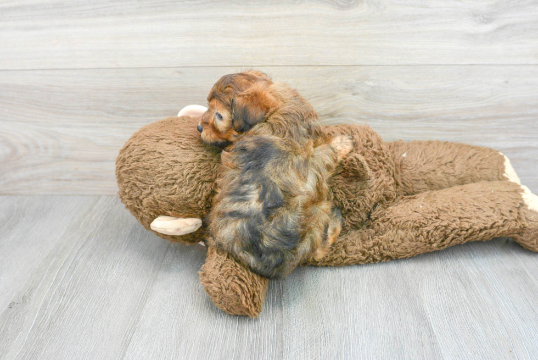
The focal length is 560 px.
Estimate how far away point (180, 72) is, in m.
0.788
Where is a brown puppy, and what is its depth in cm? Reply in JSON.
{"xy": [271, 175], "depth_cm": 61.9}
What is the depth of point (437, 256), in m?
0.717
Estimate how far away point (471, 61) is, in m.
0.769
